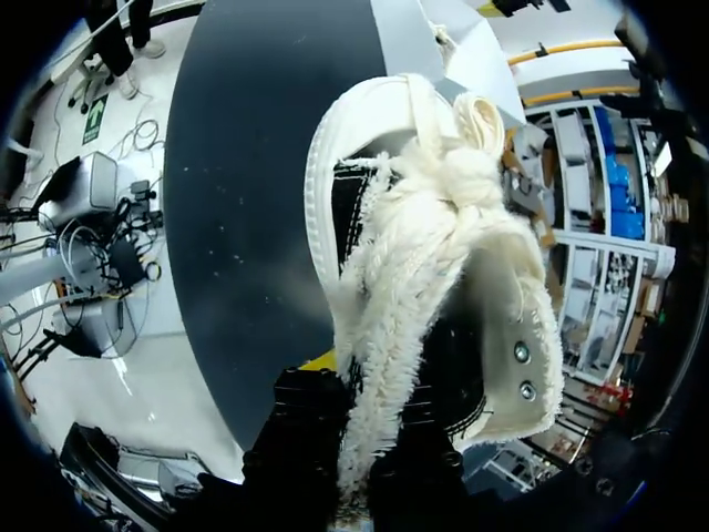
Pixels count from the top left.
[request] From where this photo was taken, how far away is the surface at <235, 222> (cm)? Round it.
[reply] 29 centimetres
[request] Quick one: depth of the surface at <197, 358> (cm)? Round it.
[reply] 28 centimetres
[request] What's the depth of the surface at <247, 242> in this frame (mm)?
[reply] 297 millimetres
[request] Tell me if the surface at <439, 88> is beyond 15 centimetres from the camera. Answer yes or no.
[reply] Yes
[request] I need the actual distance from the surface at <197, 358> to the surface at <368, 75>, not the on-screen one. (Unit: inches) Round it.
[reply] 22 inches
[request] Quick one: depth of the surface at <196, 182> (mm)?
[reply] 252 millimetres
